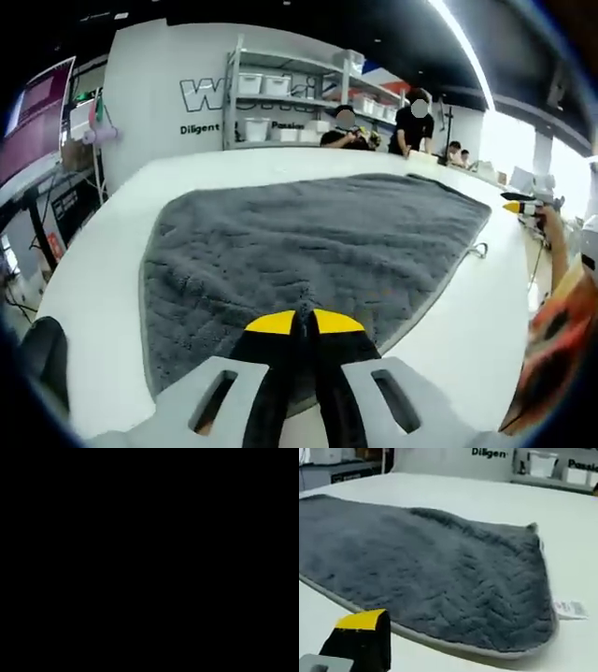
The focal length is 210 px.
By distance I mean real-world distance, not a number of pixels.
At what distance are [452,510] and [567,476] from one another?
6.533ft

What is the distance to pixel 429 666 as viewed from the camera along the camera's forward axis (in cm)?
15.6

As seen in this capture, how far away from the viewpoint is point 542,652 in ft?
0.529

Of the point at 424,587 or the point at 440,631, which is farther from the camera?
the point at 424,587

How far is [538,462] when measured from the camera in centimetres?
199.0

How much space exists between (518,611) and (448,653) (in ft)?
0.265

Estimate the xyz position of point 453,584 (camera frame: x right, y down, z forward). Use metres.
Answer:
(0.005, 0.028, 0.248)

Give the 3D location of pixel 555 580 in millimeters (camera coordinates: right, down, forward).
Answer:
(139, 31, 259)

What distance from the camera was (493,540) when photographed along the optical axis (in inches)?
13.71

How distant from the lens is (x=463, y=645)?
0.170 m

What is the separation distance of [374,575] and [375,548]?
0.074 meters

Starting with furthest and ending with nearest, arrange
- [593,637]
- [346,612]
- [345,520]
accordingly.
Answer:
[345,520] > [346,612] > [593,637]

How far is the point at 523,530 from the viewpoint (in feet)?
1.292

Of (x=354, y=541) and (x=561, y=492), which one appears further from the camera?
(x=561, y=492)

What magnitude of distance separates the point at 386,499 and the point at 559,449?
254.2 cm

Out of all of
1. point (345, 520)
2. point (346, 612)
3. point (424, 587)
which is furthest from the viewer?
point (345, 520)

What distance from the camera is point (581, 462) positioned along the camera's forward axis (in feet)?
7.101

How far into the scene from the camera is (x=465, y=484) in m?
0.971

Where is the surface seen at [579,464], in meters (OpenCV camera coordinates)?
(1.665, -1.202, 2.188)

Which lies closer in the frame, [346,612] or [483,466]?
[346,612]

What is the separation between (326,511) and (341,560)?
27.4 cm

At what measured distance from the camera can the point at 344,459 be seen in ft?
7.692

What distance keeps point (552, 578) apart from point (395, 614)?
0.658ft
